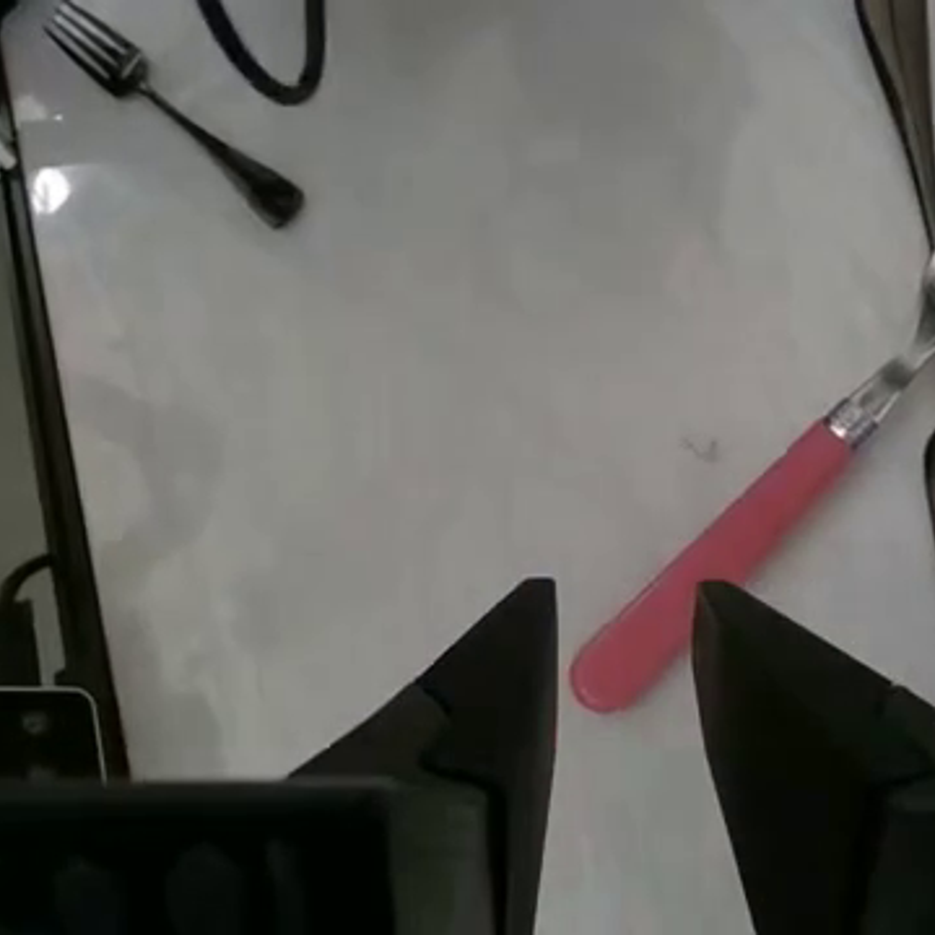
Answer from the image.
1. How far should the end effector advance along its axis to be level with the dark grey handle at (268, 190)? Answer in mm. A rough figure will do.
Around 259 millimetres forward.
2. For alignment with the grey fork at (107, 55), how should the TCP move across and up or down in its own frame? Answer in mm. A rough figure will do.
Go 227 millimetres left and 104 millimetres up.
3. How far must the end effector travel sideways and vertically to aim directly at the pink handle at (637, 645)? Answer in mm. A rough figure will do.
Adjust 14 millimetres right and 69 millimetres down.
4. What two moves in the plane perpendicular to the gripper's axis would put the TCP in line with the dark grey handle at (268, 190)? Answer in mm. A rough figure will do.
Go 123 millimetres left and 44 millimetres up.
